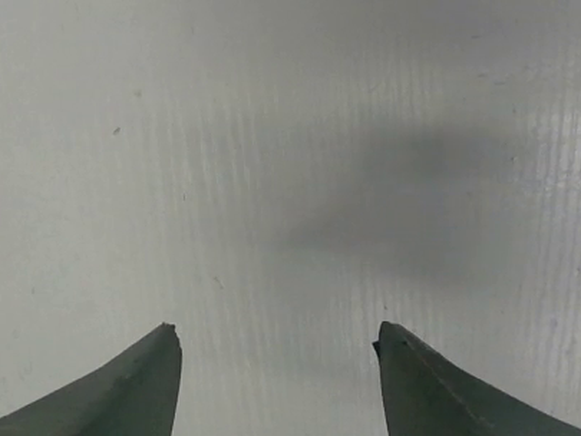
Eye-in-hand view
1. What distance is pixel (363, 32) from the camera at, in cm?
about 17.8 centimeters
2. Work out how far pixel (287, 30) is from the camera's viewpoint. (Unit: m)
about 0.185 meters
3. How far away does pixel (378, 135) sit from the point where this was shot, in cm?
about 18.3 centimeters
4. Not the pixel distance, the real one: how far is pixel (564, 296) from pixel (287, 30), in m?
about 0.121 meters
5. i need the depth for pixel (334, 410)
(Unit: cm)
about 20.6 centimeters
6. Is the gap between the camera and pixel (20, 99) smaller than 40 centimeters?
yes
